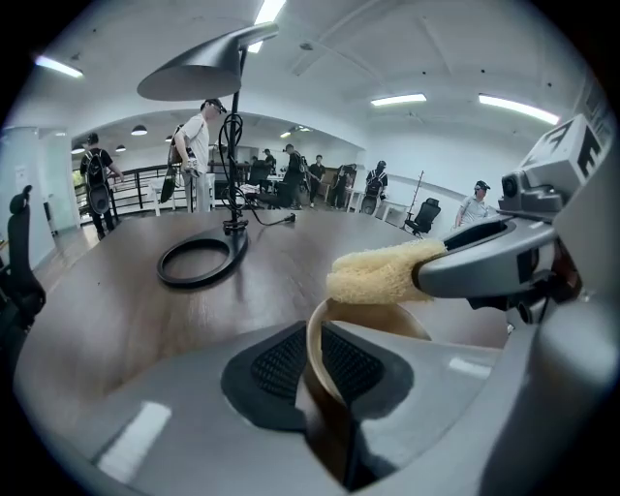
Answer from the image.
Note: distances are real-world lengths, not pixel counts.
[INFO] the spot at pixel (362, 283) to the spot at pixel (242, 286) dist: 16.4 cm
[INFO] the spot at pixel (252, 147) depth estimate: 327.5 cm
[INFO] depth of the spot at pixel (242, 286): 19.4 cm
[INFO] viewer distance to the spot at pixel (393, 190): 357.3 cm
